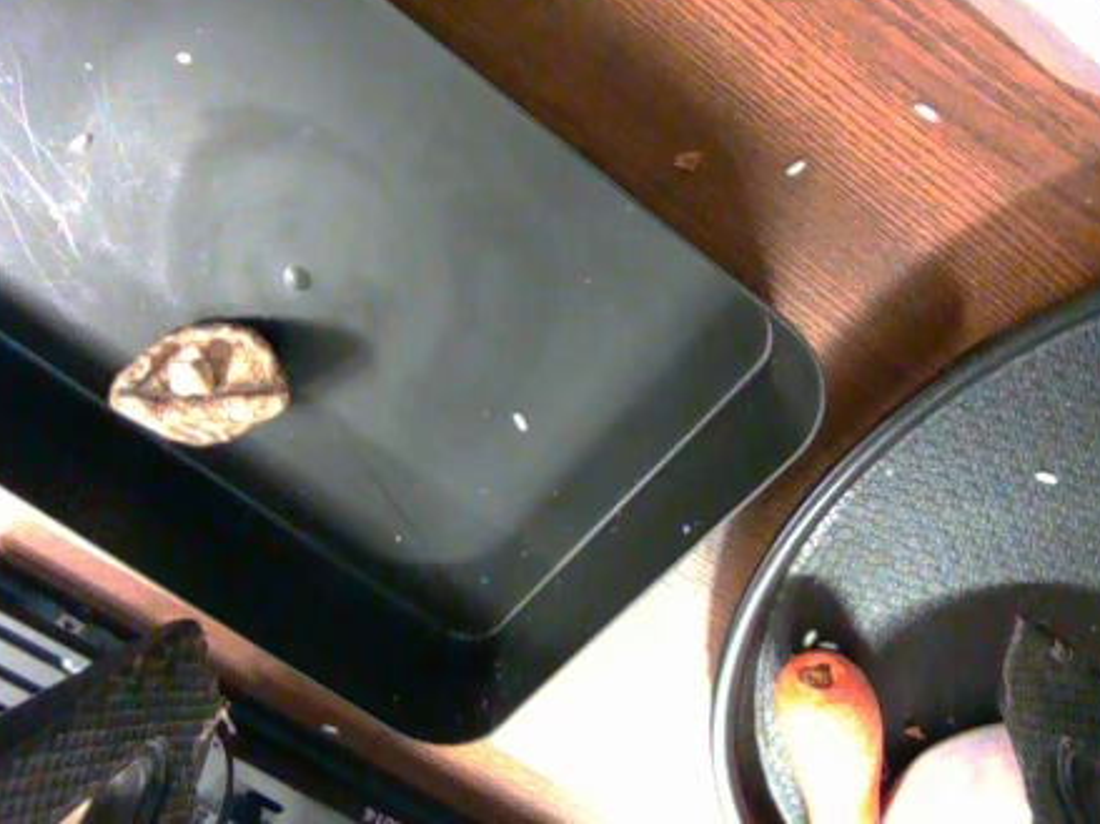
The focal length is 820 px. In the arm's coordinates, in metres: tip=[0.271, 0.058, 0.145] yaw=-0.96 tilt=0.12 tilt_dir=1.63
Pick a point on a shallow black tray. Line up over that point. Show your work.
Shallow black tray: pixel (176, 123)
Spot straight below the gripper: (665, 290)
Error right in the image ≈ -0.139 m
Error up in the image ≈ 0.044 m
Image right, in the arm's axes = (cos(yaw), sin(yaw)) = (cos(-0.96), sin(-0.96)) = (0.574, -0.819)
Image up, in the arm's axes = (-sin(yaw), cos(yaw)) = (0.819, 0.574)
Move = error right × image right + error up × image up = -0.139 × (0.574, -0.819) + 0.044 × (0.819, 0.574) = (-0.044, 0.139) m
Target = tip + move = (0.271, 0.058) + (-0.044, 0.139) = (0.227, 0.197) m
Length of the move = √((-0.044)² + 0.139²) = 0.146 m
Lined up before the move (within 0.02 m)? 0.146 ≥ 0.02, so no
